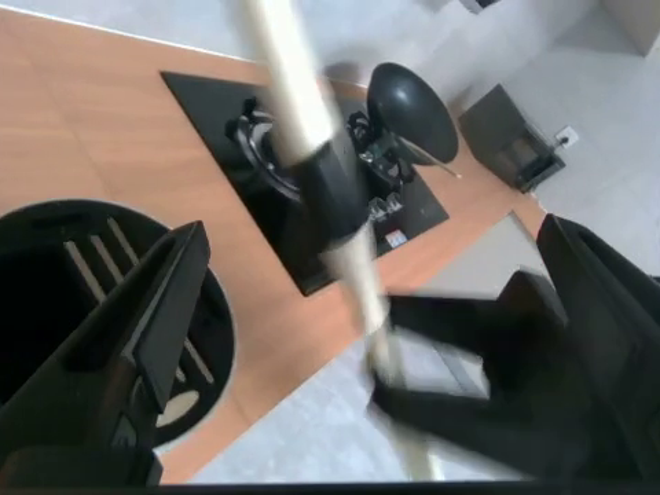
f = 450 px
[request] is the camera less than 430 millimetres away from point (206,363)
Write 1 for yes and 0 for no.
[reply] 1
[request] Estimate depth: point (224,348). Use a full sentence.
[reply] By my estimate, point (224,348) is 263 millimetres from the camera.
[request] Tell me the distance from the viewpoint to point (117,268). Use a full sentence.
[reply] The estimated depth of point (117,268) from the camera is 253 millimetres.
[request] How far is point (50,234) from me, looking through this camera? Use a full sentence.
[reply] From the viewpoint of this photo, point (50,234) is 234 millimetres away.
